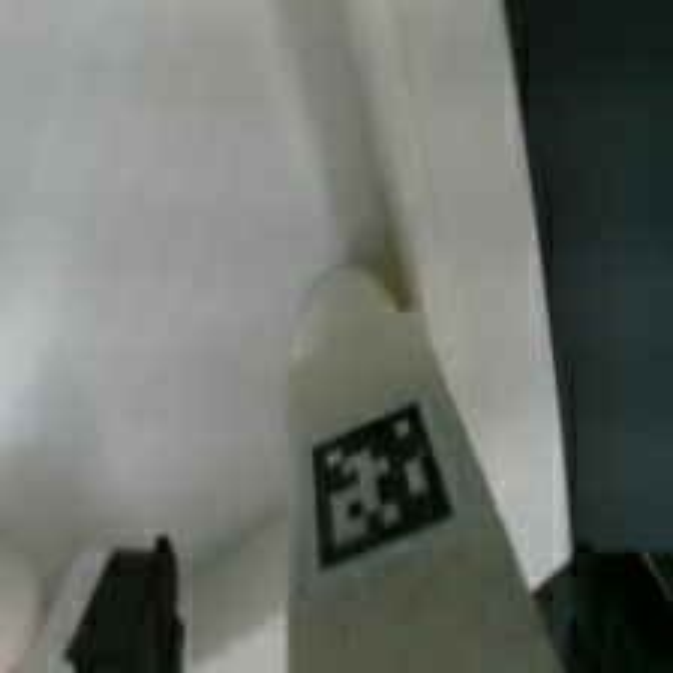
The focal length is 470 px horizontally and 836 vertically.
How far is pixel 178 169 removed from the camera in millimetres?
120

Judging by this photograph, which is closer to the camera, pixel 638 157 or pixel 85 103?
pixel 85 103

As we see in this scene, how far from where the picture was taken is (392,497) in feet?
0.24

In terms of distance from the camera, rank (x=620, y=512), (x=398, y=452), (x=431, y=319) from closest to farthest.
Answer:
(x=398, y=452)
(x=431, y=319)
(x=620, y=512)

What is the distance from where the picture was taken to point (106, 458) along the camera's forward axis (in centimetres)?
13.4

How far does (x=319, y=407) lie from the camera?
0.311 ft

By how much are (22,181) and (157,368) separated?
1.59 inches

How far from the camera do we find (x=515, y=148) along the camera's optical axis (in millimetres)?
102

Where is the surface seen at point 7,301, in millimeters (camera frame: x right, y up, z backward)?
(-85, 4, -121)

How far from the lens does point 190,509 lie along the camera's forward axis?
0.461ft

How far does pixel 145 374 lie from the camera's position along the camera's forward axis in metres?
0.13

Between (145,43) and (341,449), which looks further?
(145,43)

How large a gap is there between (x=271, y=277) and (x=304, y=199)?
1.5 centimetres

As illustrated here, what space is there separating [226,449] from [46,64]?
70 millimetres

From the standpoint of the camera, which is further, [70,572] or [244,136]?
[70,572]

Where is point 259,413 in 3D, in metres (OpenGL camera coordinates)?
(-0.023, -0.013, -0.137)

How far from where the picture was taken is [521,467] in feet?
0.40

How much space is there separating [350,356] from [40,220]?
3.15 inches

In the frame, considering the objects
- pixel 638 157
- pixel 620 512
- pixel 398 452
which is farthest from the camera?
pixel 620 512

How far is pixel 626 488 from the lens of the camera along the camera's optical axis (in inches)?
6.35

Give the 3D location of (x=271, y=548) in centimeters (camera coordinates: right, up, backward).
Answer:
(-2.0, -3.5, -13.8)

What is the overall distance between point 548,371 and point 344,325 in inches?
2.02

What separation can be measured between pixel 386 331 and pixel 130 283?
6.8 centimetres
